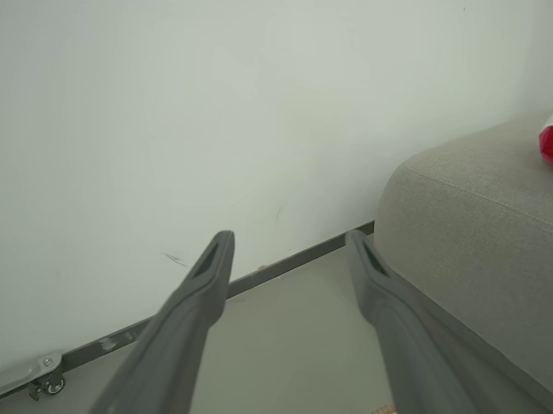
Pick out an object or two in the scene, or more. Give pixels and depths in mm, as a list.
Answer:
- wall [158, 207]: 596 mm
- seat [503, 229]: 377 mm

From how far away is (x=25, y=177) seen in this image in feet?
1.577

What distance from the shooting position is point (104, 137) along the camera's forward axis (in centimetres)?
50.5

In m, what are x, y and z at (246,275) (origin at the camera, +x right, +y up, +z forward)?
(-0.081, -0.185, 0.774)

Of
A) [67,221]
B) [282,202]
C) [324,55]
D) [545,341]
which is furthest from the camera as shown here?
[282,202]

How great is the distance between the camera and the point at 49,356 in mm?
607

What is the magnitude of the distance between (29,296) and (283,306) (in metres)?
0.522

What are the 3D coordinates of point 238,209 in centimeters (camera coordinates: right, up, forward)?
(-8.9, -0.5, 67.8)

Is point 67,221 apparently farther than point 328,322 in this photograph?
No

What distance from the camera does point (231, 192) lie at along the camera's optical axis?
0.652m

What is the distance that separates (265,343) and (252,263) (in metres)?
0.204

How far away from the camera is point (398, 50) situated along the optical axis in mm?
672

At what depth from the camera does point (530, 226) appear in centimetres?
34.8

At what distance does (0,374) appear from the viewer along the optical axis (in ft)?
1.872

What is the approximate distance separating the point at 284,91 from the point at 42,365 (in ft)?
2.488

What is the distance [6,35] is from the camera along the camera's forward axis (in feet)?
1.302

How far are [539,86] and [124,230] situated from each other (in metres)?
1.511

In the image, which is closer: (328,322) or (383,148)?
(328,322)
